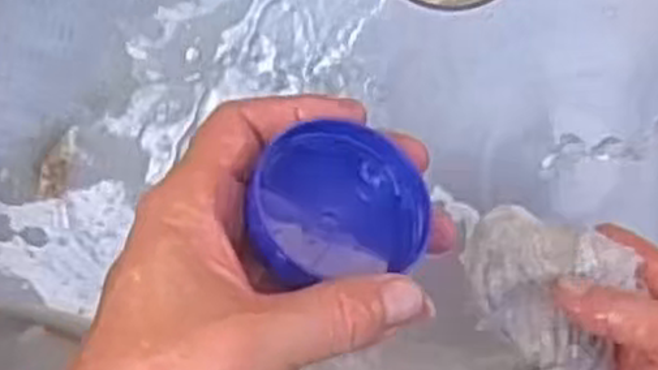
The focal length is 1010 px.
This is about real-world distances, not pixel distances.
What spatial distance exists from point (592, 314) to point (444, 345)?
0.734 ft

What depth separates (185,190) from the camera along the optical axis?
33.4 cm

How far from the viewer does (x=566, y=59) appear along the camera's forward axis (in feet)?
2.062

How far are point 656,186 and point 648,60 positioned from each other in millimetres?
81

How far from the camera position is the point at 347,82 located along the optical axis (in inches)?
24.64

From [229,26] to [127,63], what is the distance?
0.218ft

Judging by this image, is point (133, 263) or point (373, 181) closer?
point (133, 263)

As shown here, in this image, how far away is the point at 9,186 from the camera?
0.631 m

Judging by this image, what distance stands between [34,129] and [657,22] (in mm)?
392

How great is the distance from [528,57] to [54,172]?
0.304m

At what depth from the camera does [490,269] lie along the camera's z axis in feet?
1.471

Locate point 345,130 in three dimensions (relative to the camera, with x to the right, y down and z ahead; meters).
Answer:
(0.006, -0.019, 0.359)

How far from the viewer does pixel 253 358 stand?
0.299 meters

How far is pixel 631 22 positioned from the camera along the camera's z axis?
0.620 m

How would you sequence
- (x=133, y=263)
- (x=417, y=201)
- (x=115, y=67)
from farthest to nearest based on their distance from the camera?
(x=115, y=67) → (x=417, y=201) → (x=133, y=263)

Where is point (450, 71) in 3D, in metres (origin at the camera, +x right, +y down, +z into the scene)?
(0.077, -0.072, 0.630)

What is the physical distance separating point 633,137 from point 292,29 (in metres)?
0.227

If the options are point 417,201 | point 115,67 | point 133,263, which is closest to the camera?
point 133,263

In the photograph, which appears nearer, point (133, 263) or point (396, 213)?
point (133, 263)

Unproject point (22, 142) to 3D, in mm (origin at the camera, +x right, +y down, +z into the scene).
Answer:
(-187, -26, 627)

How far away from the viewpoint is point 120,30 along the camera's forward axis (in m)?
0.617

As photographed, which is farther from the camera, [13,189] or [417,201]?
[13,189]

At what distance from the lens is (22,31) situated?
24.18 inches
